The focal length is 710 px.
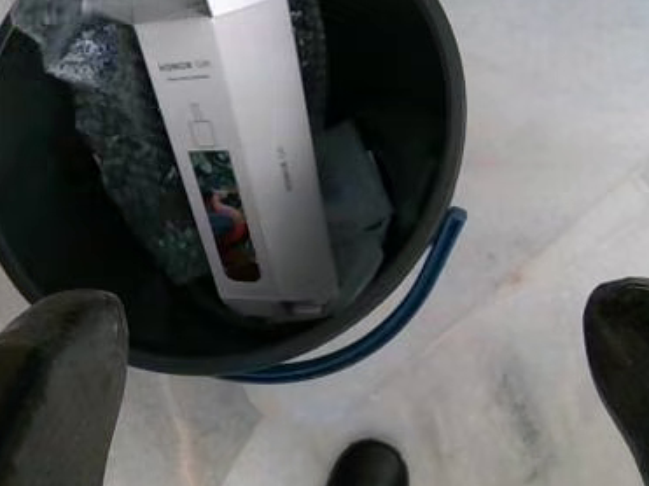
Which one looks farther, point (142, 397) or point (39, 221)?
point (142, 397)

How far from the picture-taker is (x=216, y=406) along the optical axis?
2.083 feet

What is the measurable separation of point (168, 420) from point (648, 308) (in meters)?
0.60

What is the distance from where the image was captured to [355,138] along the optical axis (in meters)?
0.64

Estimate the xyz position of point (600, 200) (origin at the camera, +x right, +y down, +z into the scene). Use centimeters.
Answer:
(24.3, -3.6, 64.6)

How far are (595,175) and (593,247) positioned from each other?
0.07m

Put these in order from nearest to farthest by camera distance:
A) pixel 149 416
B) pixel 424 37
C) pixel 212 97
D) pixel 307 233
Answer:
pixel 424 37, pixel 212 97, pixel 307 233, pixel 149 416

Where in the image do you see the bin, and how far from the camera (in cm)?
[404, 13], 42.4 cm

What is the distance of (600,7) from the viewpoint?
682 mm

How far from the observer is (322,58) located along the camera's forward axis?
52.3 centimetres

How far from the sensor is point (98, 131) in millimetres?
492

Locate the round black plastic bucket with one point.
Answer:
[411,84]

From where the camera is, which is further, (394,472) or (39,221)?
(394,472)

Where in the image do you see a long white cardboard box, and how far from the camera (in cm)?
[245, 135], 50.2 cm

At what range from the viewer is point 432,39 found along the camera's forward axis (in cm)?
39.9

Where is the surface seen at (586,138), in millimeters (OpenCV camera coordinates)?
(234, -92, 658)

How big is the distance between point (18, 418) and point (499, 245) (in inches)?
23.96

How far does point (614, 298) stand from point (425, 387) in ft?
1.78

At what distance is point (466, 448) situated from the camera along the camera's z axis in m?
0.61

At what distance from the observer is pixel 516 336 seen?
0.63 metres
